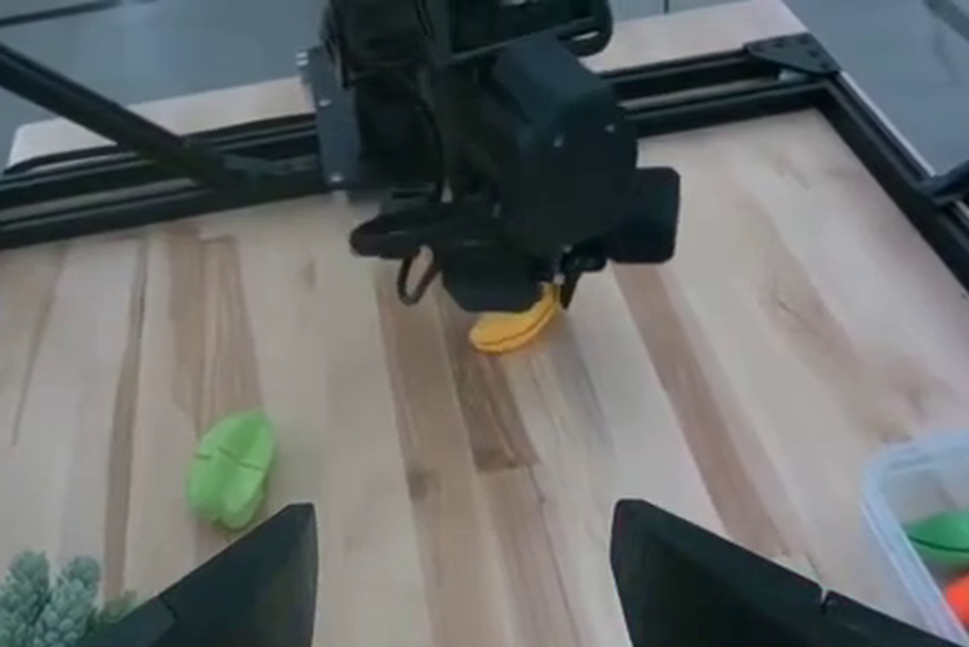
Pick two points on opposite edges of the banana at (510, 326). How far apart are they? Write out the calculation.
Physical span ≈ 7.0 cm
Endpoints: (471, 346), (559, 303)
Span in pixels = sqrt((559 - 471)^2 + (346 - 303)^2) = 98 px
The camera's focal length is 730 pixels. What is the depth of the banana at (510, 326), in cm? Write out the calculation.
Depth = focal length * physical span / span in pixels = 730 * 7.0 / 98 = 52.1 cm
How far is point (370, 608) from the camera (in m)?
0.409
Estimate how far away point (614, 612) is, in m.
0.395
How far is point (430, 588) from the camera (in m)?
0.412
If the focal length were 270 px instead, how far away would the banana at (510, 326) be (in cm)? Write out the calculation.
Depth = focal length * physical span / span in pixels = 270 * 7.0 / 98 = 19.3 cm
